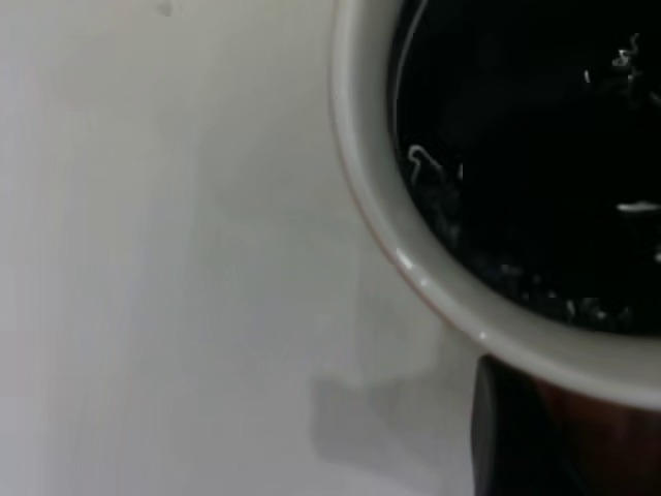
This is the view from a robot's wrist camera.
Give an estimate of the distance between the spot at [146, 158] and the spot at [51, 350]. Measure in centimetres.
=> 8.0 centimetres
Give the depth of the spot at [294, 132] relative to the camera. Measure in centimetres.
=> 19.7 centimetres
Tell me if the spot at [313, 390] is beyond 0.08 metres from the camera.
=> yes
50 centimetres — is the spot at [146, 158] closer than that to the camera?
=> yes
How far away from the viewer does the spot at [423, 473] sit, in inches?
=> 7.7 inches
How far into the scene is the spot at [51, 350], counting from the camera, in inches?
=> 9.1 inches
